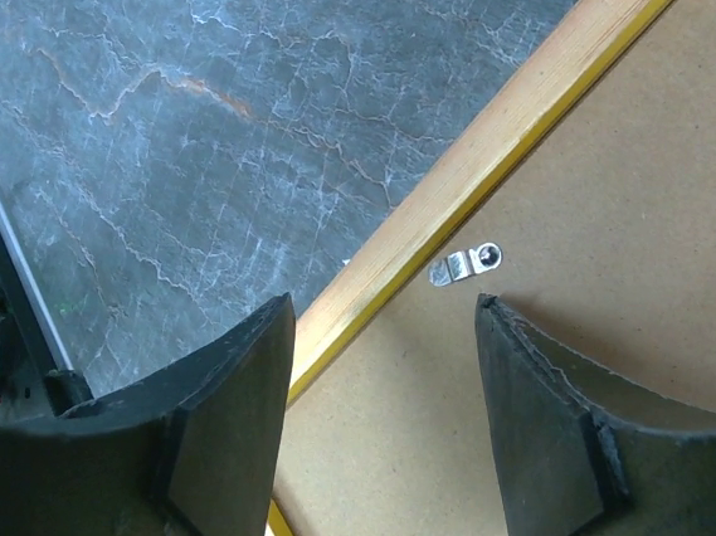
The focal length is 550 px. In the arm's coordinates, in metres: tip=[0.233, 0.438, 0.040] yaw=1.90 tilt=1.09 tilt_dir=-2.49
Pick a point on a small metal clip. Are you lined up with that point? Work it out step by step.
Small metal clip: at (467, 264)
Where the gripper would land, going straight down: (418, 306)
Offset right in the picture ≈ 0.017 m
Offset up in the picture ≈ 0.012 m
Picture right, in the arm's axes = (cos(yaw), sin(yaw)) = (cos(1.90), sin(1.90)) = (-0.323, 0.946)
Picture up, in the arm's axes = (-sin(yaw), cos(yaw)) = (-0.946, -0.323)
Move = offset right × picture right + offset up × picture up = 0.017 × (-0.323, 0.946) + 0.012 × (-0.946, -0.323) = (-0.017, 0.012) m
New position = tip + move = (0.233, 0.438) + (-0.017, 0.012) = (0.216, 0.450) m
Length of the move = √((-0.017)² + 0.012²) = 0.021 m
Lined up (within 0.02 m)? 0.021 ≥ 0.02, so no
